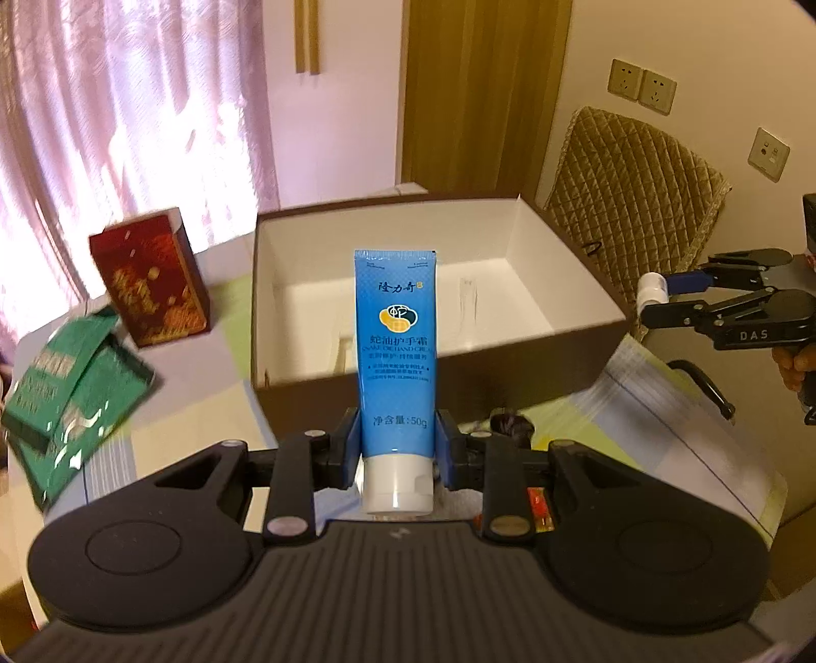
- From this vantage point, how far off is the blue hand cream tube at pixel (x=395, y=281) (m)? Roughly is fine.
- It's 0.14 metres away.
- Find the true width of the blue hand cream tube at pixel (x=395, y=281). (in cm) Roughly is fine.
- Around 3 centimetres across.
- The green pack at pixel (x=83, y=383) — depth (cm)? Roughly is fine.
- I'd say 32 centimetres.
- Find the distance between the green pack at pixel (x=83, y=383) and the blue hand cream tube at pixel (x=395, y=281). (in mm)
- It comes to 411 millimetres.
